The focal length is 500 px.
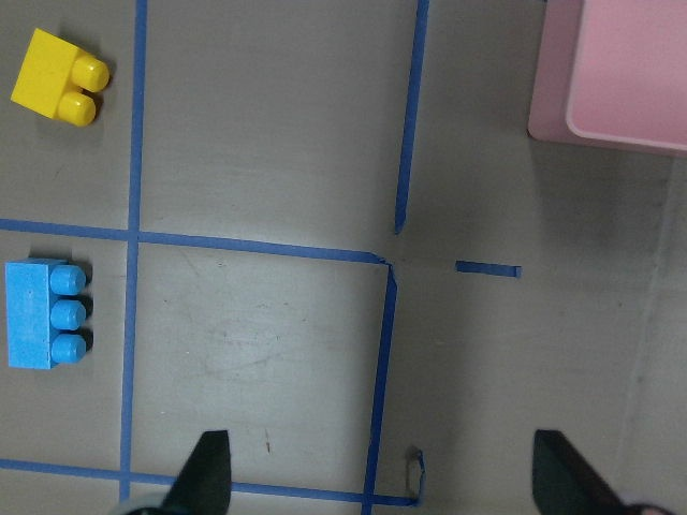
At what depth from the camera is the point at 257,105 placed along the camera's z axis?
437 mm

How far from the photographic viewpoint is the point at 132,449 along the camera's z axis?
0.485 meters

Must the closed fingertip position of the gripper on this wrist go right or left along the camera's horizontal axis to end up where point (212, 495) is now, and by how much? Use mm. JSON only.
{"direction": "left", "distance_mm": 47}

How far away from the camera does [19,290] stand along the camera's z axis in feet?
1.417

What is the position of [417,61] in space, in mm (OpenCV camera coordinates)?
(61, -172, 431)

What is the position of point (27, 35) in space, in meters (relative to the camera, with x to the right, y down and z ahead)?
(-0.278, -0.195, 0.432)

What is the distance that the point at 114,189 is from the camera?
1.475ft

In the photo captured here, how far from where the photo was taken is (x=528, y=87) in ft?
1.421

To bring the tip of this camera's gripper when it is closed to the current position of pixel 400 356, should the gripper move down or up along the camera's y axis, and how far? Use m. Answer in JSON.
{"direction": "down", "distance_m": 0.034}

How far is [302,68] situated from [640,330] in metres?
0.391

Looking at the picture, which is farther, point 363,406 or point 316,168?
point 363,406

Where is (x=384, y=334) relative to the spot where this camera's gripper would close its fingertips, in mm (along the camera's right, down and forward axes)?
(24, 12, 306)

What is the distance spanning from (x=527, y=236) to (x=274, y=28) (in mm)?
289

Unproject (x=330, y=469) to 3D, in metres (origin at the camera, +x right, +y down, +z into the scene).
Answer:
(-0.016, 0.205, 0.486)

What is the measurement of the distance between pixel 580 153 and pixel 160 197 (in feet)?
1.238

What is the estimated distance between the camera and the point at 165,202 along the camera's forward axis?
1.478 ft

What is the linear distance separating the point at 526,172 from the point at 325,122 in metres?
0.184

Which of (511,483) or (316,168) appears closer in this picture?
(316,168)

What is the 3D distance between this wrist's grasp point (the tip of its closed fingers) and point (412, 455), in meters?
0.353

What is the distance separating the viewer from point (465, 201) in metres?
0.448

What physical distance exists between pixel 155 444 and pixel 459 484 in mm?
300

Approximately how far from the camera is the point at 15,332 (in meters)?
0.438

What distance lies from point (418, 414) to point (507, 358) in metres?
0.100

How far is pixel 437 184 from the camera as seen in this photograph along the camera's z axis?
0.446 metres

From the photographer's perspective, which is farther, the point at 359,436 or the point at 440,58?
the point at 359,436
